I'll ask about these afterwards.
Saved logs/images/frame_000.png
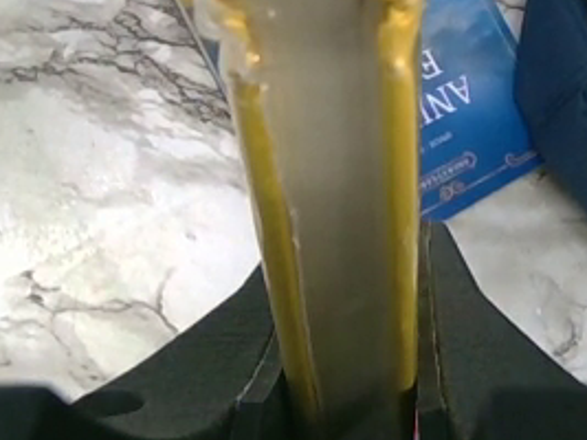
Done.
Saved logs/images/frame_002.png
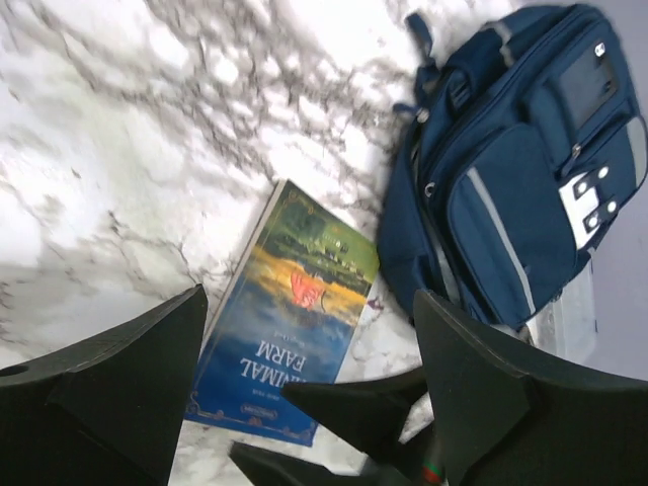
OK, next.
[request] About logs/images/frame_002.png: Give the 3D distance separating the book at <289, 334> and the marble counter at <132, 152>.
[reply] About 19.6 centimeters.
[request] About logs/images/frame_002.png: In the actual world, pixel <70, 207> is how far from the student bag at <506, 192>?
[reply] Estimated: 40.8 centimeters.
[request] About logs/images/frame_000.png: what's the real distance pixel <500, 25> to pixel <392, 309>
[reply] Around 37.0 centimeters.
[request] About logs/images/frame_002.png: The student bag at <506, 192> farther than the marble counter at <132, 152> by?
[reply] Approximately 15.3 centimeters.
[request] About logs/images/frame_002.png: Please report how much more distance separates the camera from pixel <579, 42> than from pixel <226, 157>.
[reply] 13.0 centimeters.
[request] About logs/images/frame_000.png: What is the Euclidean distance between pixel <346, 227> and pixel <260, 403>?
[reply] I get 1.8 centimeters.
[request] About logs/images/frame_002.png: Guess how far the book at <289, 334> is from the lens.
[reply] 35.8 centimeters or so.
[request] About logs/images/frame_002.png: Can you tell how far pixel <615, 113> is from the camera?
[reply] Roughly 50.8 centimeters from the viewpoint.
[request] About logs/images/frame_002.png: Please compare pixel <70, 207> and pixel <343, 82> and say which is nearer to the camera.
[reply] Pixel <70, 207> is the nearer one.
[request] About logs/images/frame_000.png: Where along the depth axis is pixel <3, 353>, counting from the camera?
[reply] 36.2 centimeters, roughly.
